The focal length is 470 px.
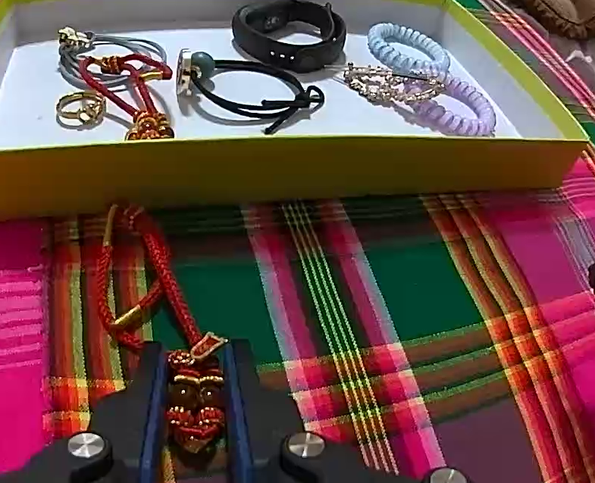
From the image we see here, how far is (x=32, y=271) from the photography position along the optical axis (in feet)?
0.423

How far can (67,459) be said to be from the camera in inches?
2.67

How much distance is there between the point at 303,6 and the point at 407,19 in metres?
0.076

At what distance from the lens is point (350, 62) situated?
0.244 meters

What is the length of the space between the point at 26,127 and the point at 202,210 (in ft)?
0.282

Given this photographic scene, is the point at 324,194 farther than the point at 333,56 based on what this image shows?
No

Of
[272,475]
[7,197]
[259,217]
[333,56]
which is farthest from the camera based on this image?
[333,56]

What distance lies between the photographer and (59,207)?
0.139 meters

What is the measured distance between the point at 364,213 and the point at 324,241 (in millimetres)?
23

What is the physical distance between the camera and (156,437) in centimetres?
8.2

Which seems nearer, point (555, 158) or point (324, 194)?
point (324, 194)

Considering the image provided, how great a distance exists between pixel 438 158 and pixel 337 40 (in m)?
0.097

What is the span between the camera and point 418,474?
0.396 ft

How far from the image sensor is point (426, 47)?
27.3 centimetres

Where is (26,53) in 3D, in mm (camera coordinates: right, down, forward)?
(-137, -101, 199)

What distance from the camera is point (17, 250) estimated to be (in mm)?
132

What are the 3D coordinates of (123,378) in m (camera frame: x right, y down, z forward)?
(-0.047, 0.038, 0.118)

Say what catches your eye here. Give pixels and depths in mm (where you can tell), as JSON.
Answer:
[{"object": "lilac coil hair tie", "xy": [462, 107]}, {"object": "red cord necklace", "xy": [197, 400]}, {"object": "blue coil hair tie", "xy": [409, 46]}, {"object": "yellow-green tray", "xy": [254, 171], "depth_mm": 151}, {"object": "black fitness band", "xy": [289, 35]}, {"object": "black hair tie", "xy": [254, 88]}]
